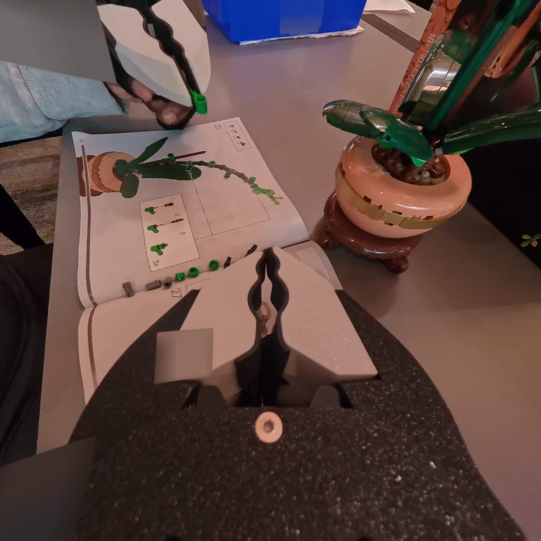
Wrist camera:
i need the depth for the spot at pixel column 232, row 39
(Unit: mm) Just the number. 379
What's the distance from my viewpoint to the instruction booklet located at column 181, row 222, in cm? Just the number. 19.7
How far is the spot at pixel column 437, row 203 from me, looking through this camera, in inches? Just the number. 4.9
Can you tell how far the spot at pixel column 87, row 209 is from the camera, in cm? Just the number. 19.9
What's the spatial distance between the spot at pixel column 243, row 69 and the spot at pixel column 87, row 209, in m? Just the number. 0.316
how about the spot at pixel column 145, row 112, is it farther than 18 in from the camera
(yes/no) No.
